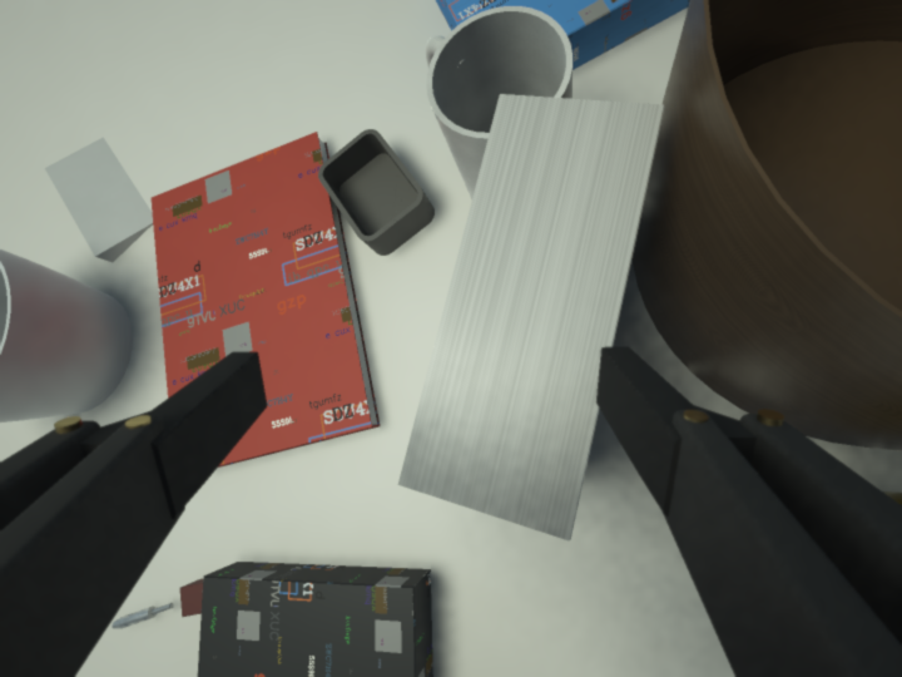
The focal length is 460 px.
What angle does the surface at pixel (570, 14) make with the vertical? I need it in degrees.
90
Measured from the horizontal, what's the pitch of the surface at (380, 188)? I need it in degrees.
0
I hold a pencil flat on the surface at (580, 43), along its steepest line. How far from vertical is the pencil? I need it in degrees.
0
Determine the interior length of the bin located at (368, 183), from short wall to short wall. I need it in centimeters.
7.0
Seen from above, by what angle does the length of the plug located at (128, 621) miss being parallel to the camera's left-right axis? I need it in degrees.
20
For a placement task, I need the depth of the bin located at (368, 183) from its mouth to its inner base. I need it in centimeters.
2.6
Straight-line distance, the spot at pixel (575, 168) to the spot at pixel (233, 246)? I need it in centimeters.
29.7
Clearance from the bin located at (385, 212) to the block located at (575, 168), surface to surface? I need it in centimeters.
7.5
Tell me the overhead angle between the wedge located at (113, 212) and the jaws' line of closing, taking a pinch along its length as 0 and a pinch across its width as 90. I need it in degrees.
51
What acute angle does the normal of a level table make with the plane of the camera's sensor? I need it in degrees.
73
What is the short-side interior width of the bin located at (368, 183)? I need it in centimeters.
4.9
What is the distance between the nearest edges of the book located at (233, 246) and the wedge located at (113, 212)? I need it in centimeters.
0.9
